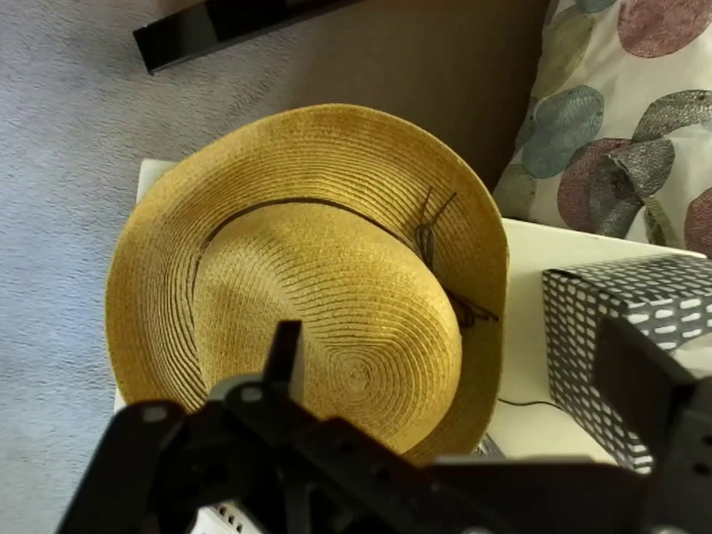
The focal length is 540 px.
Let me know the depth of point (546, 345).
45.0 cm from the camera.
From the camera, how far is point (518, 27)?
Close to 107.6 cm.
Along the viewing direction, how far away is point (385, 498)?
Close to 7.9 cm.
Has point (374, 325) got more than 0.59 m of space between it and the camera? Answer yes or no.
No
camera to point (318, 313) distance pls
Somewhere near 32.1 cm.
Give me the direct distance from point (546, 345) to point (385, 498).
Looks like 40.2 cm.
